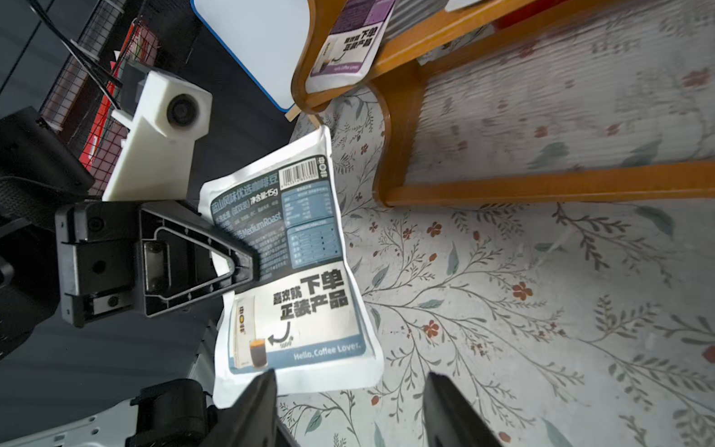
Tell me the distance between the camera and point <437, 3>.
Answer: ~7.3 inches
Tell me the distance between the camera and point <166, 93>.
Answer: ~6.5 inches
Tell me the distance between the camera and point <143, 268>.
Answer: ~6.5 inches
Tell me the distance between the camera and point <614, 95>.
Answer: ~9.9 inches
